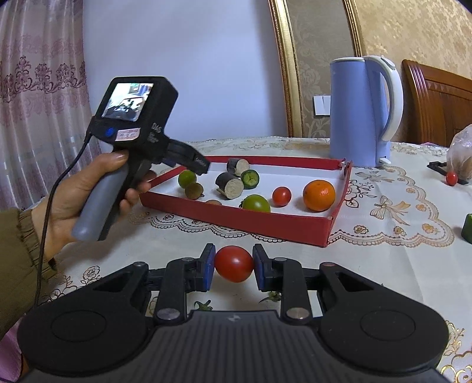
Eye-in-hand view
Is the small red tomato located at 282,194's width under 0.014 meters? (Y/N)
N.

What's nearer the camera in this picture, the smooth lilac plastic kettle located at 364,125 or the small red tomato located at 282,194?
The small red tomato.

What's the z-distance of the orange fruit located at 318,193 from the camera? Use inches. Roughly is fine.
~10 inches.

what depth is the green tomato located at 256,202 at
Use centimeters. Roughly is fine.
~26 centimeters.

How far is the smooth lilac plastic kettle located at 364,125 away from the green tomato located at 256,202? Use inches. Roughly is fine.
~12 inches.

